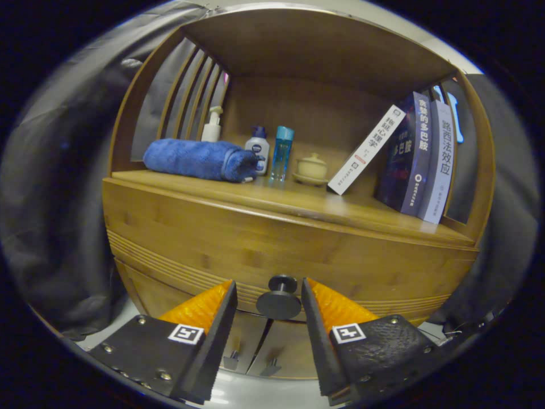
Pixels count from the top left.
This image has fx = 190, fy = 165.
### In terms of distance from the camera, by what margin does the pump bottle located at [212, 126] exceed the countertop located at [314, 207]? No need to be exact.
23 cm

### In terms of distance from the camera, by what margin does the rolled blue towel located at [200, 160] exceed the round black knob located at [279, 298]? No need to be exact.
10 cm

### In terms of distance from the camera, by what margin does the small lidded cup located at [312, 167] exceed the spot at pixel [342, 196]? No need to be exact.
7 cm

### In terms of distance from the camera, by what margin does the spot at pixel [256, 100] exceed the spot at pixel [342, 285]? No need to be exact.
30 cm

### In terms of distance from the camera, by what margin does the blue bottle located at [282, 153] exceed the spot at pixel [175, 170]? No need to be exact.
17 cm

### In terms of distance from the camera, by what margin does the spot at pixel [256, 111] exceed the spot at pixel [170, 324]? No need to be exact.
41 cm

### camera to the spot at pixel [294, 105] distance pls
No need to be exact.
45 cm

